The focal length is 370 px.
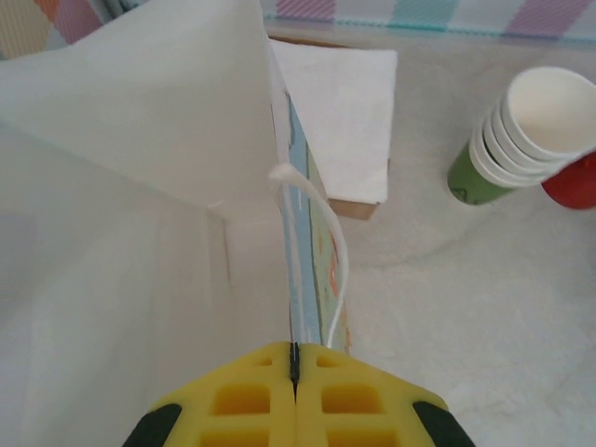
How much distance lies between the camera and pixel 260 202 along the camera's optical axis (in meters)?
0.37

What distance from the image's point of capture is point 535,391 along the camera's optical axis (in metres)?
0.41

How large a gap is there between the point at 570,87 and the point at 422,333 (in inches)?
11.33

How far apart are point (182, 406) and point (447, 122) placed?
20.78 inches

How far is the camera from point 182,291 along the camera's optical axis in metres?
0.32

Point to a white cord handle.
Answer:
(344, 263)

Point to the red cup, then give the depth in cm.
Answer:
(573, 182), 42.9 cm

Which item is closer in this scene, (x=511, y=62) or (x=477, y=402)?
(x=477, y=402)

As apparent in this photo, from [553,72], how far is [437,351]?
0.31 metres

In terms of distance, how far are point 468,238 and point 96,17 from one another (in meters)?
0.63

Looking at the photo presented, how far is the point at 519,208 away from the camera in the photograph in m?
0.47

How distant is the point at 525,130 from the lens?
0.36m

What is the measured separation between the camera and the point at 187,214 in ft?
1.14

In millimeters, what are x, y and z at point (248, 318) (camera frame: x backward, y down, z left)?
(-369, 95, 45)

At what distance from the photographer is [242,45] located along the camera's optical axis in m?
0.18

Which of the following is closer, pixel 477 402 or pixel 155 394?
pixel 155 394

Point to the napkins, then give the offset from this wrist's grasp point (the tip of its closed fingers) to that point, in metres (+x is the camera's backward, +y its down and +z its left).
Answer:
(340, 112), offset (-0.345, -0.170, -0.056)

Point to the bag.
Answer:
(140,186)

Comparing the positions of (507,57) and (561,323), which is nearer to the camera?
(561,323)

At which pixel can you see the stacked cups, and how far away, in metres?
[531,121], 0.352 metres

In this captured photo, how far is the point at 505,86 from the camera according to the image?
519mm

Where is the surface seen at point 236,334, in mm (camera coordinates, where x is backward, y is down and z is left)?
(-364, 110, 56)
